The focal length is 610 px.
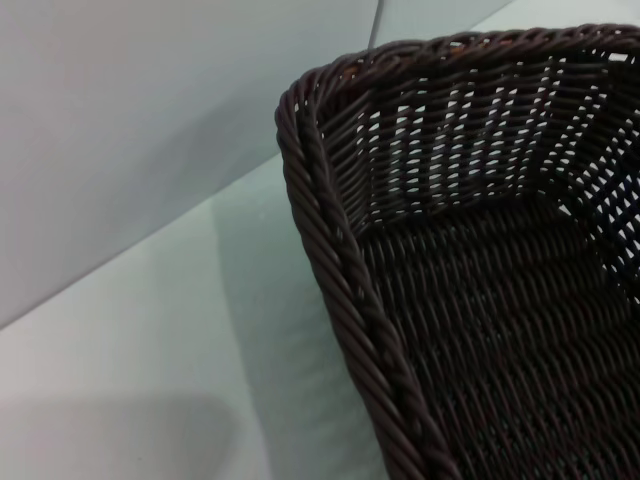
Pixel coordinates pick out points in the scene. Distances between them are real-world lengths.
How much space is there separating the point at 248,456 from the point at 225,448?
0.050ft

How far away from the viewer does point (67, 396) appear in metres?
0.388

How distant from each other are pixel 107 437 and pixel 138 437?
0.018 metres

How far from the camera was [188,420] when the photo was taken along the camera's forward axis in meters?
0.388

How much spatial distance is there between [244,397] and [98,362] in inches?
3.88

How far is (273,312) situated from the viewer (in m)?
0.439

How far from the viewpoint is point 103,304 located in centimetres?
42.6

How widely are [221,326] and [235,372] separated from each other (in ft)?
0.117

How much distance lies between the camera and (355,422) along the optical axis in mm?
400

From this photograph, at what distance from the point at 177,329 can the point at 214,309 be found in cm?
2.9

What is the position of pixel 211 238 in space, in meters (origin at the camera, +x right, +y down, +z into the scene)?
(-0.078, -0.003, 0.465)

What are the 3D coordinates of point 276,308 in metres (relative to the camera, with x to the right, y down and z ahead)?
(-0.027, 0.048, 0.440)

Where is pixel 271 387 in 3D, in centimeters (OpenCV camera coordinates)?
(-2.8, 9.7, 40.6)

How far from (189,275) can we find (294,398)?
0.390 feet

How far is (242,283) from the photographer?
44.8 cm

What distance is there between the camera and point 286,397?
1.324 ft

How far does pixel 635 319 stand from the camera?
0.452 m

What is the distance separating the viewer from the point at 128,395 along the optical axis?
393 mm
